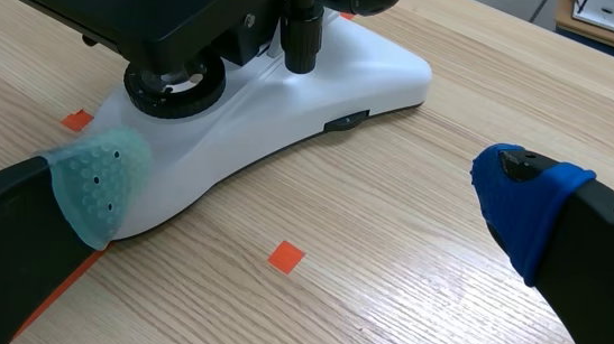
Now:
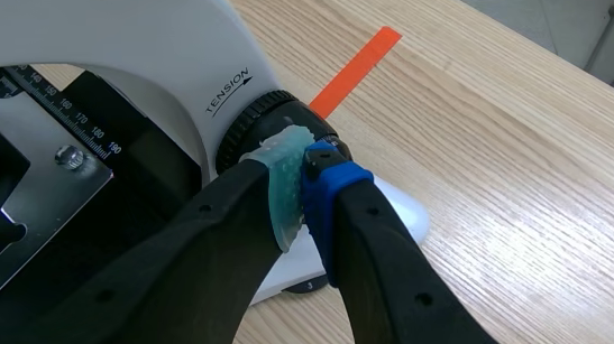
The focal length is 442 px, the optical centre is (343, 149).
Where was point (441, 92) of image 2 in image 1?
[414, 23]
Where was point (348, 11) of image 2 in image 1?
out of view
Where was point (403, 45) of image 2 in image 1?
out of view
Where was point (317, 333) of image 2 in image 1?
[355, 164]
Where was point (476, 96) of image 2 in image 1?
[439, 25]
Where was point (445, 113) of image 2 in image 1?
[419, 34]
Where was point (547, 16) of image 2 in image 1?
hidden
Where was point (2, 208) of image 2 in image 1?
out of view
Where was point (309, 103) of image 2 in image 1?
hidden
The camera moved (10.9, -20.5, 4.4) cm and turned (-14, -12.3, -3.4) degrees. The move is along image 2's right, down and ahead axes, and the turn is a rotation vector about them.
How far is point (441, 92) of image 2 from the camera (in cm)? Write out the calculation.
In image 1: (414, 23)
Lens distortion: small
Without the rotation = (414, 23) rotated by (14, 12.3, 3.4) degrees = (544, -111)
Disparity in y = -111 − 92 = -203 px
Pixels from centre = -111 − 149 = -260 px
Depth = (focal length × move down − pixels from centre × move ahead) / disparity = (442 × (-20.5) − (-260) × 4.4) / (-203) = (-9061 − (-1144)) / (-203) = -7917 / (-203) = 39.0 cm
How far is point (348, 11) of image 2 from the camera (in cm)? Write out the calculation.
In image 1: out of view, so can't triangulate
Depth ≈ 42.9 cm
